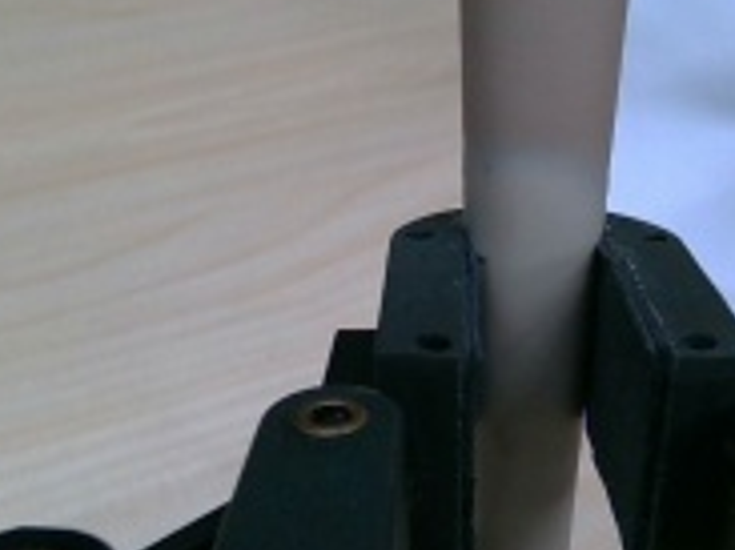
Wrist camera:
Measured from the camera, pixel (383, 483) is 66 millimeters away.
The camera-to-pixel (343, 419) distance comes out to 76 millimeters.
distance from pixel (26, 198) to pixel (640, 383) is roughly 245 millimeters
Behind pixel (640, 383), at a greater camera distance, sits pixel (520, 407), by 20 millimeters.
